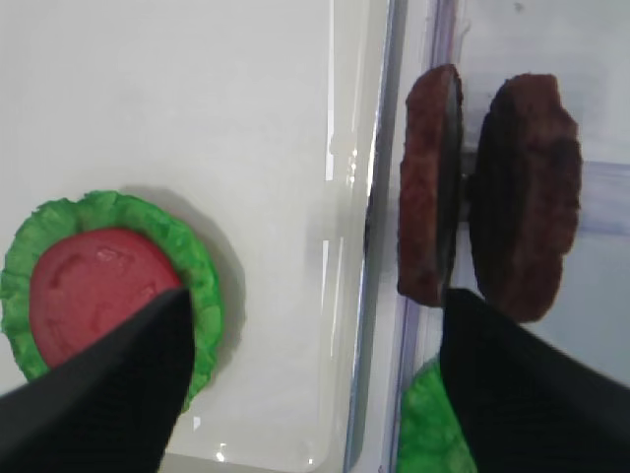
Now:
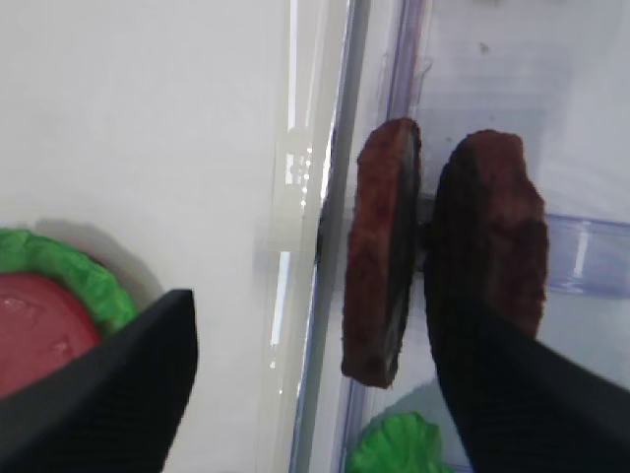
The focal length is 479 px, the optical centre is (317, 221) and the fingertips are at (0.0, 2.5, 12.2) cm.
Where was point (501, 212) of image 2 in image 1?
[537, 134]
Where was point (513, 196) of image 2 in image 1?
[548, 121]
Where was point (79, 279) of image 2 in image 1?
[161, 232]
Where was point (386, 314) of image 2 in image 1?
[437, 234]
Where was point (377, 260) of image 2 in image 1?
[427, 182]
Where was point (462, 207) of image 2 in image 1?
[502, 144]
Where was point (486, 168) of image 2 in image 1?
[523, 102]
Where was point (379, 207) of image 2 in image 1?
[427, 135]
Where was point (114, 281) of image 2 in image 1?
[191, 234]
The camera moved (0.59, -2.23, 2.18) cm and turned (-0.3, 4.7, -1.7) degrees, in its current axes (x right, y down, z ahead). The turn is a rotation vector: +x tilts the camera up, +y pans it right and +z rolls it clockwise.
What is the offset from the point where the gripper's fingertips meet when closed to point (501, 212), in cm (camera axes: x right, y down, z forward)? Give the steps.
In image 1: (537, 134)
Lens distortion: small
Without the rotation = (537, 134) rotated by (0.3, -4.7, 1.7) degrees = (494, 140)
Parallax in y = 140 − 212 = -72 px
Pixels from centre = 140 − 221 = -81 px
Depth = (focal length × move down − pixels from centre × move ahead) ÷ parallax = (479 × (-2.23) − (-81) × 2.18) ÷ (-72) = (-1068.17 − (-176.58)) ÷ (-72) = -891.59 ÷ (-72) = 12.4 cm
Right of the camera = (x − centre x) × depth ÷ focal length = (501 − 317) × 12.4 ÷ 479 = 4.8 cm
Down from the camera = (y − centre y) × depth ÷ focal length = (212 − 221) × 12.4 ÷ 479 = -0.2 cm
From the fingertips = (right, down, depth) − fingertips = (4.8, -0.2, 12.4) − (0.0, 2.5, 12.2) = (4.8, -2.7, 0.2) cm
Would closing now pinch that exact spot? no
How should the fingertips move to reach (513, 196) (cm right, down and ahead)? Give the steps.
In image 1: (548, 121)
Lens distortion: small
Without the rotation = (548, 121) rotated by (0.3, -4.7, 1.7) degrees = (504, 128)
Parallax in y = 128 − 196 = -68 px
Pixels from centre = 128 − 221 = -93 px
Depth = (focal length × move down − pixels from centre × move ahead) ÷ parallax = (479 × (-2.23) − (-93) × 2.18) ÷ (-68) = (-1068.17 − (-202.74)) ÷ (-68) = -865.43 ÷ (-68) = 12.7 cm
Right of the camera = (x − centre x) × depth ÷ focal length = (513 − 317) × 12.7 ÷ 479 = 5.2 cm
Down from the camera = (y − centre y) × depth ÷ focal length = (196 − 221) × 12.7 ÷ 479 = -0.7 cm
From the fingertips = (right, down, depth) − fingertips = (5.2, -0.7, 12.7) − (0.0, 2.5, 12.2) = (5.2, -3.2, 0.5) cm
Would closing now pinch that exact spot? no
